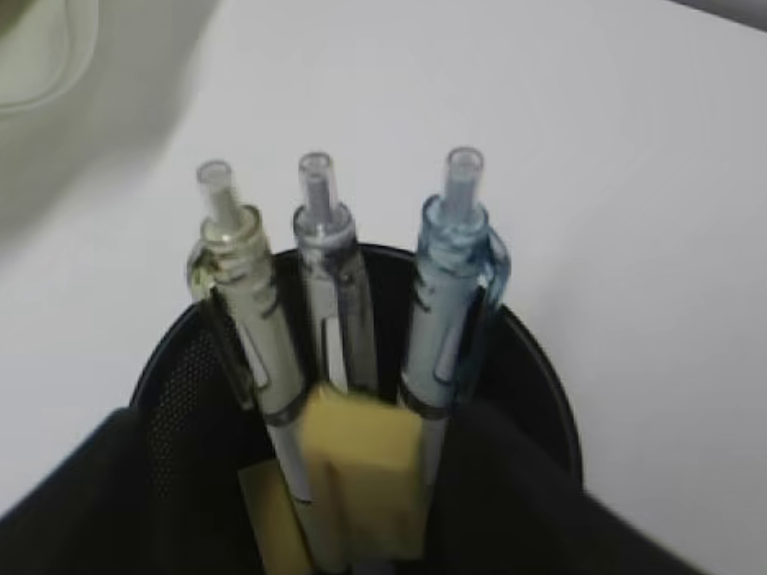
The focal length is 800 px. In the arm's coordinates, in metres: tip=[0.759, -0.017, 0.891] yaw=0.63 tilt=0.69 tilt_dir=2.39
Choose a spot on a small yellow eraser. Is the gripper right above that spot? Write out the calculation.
Small yellow eraser: pixel (359, 443)
Going straight down, the gripper lands at: (322, 472)
Error right in the picture ≈ 0.008 m
Error up in the picture ≈ 0.006 m
Picture right, in the arm's axes = (cos(yaw), sin(yaw)) = (cos(0.63), sin(0.63)) = (0.808, 0.589)
Picture up, in the arm's axes = (-sin(yaw), cos(yaw)) = (-0.589, 0.808)
Move = error right × picture right + error up × picture up = 0.008 × (0.808, 0.589) + 0.006 × (-0.589, 0.808) = (0.003, 0.010) m
Goal = tip + move = (0.759, -0.017) + (0.003, 0.010) = (0.762, -0.007) m
Length of the move = √(0.003² + 0.010²) = 0.010 m
Lined up (within 0.02 m)? 0.010 < 0.02, so yes
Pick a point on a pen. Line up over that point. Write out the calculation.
Pen: pixel (461, 254)
Going straight down, the gripper lands at: (322, 472)
Error right in the picture ≈ 0.025 m
Error up in the picture ≈ 0.029 m
Picture right, in the arm's axes = (cos(yaw), sin(yaw)) = (cos(0.63), sin(0.63)) = (0.808, 0.589)
Picture up, in the arm's axes = (-sin(yaw), cos(yaw)) = (-0.589, 0.808)
Move = error right × picture right + error up × picture up = 0.025 × (0.808, 0.589) + 0.029 × (-0.589, 0.808) = (0.003, 0.038) m
Goal = tip + move = (0.759, -0.017) + (0.003, 0.038) = (0.762, 0.021) m
Length of the move = √(0.003² + 0.038²) = 0.038 m
Lined up already (within 0.02 m)? 0.038 ≥ 0.02, so no
